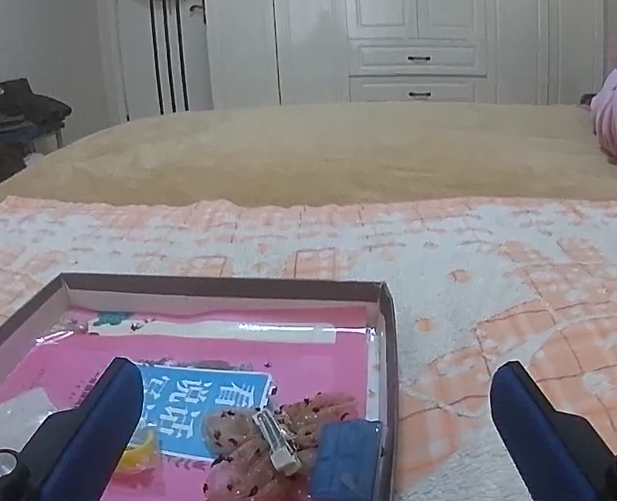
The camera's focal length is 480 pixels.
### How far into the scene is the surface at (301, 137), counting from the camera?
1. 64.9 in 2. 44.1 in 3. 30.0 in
2. 44.1 in

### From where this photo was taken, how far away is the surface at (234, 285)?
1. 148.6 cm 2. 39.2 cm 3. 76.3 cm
2. 39.2 cm

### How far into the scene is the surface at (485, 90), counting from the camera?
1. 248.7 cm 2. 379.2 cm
1. 248.7 cm

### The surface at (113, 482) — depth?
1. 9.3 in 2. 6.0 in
1. 9.3 in

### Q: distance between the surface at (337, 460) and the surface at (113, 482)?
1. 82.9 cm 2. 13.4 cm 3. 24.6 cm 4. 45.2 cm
2. 13.4 cm

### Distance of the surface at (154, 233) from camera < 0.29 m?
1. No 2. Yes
1. No

